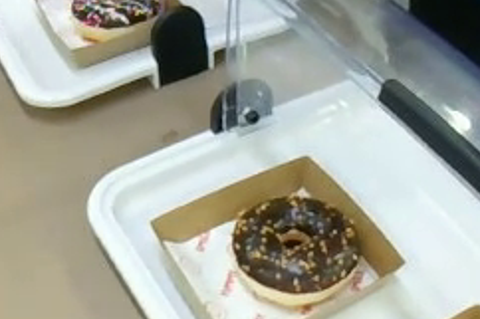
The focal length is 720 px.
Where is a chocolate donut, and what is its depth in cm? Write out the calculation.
Pixel: (294, 246)
Edge pixels: (238, 263), (358, 237)
Apparent size = √((358 − 238)² + (263 − 237)²) = 123 px
True size ≈ 9.0 cm
Depth = focal length × true size ÷ apparent size = 720 × 9.0 ÷ 123 = 52.7 cm
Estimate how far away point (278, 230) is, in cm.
52.4
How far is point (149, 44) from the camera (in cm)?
63.9
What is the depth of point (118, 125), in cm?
64.0
